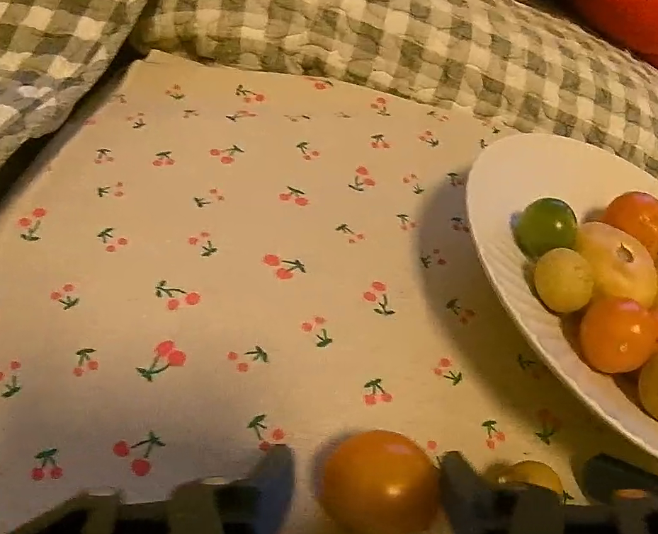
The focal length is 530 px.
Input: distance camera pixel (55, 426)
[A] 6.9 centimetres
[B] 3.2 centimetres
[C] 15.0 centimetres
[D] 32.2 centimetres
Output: [C] 15.0 centimetres
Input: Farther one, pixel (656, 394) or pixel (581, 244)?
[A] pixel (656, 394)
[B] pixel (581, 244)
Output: [B] pixel (581, 244)
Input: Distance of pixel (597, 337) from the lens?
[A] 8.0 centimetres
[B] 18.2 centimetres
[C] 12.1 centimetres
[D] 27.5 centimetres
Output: [B] 18.2 centimetres
